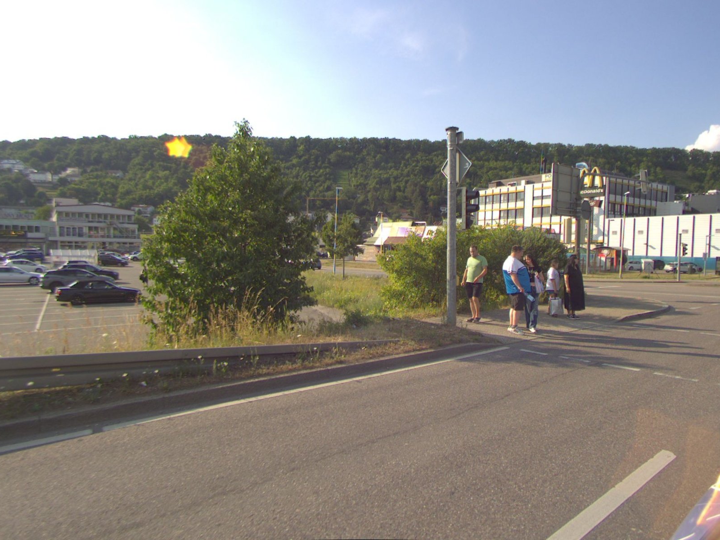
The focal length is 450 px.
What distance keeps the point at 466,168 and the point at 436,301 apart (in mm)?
4144

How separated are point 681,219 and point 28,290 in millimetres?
94283

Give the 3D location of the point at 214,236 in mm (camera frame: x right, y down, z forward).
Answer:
(-3068, -689, 9476)

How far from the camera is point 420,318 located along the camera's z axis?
395 inches

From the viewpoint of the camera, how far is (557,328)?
9.84m

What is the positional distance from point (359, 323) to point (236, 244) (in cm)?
359

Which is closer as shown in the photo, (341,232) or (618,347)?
(618,347)

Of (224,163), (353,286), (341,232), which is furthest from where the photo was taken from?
(341,232)

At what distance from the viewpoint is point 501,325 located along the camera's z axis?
9.91m

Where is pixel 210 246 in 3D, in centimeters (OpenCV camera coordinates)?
(-292, -44, 877)

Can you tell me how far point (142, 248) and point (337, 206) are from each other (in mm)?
31332

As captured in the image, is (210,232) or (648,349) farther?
(210,232)

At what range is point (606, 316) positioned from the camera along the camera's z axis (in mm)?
11823

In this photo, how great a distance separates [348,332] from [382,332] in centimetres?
62

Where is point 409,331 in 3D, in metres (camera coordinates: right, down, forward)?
(0.90, 1.09, 8.20)

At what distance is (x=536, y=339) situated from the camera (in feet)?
28.3

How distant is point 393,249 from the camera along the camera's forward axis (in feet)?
43.3

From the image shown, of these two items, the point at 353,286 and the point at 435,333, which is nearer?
the point at 435,333

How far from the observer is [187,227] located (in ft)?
30.3

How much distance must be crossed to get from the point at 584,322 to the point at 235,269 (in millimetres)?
8327

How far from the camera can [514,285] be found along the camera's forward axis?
9.39 metres

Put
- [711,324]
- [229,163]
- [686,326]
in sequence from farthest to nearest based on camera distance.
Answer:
1. [711,324]
2. [686,326]
3. [229,163]

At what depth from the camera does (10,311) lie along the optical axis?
22341mm
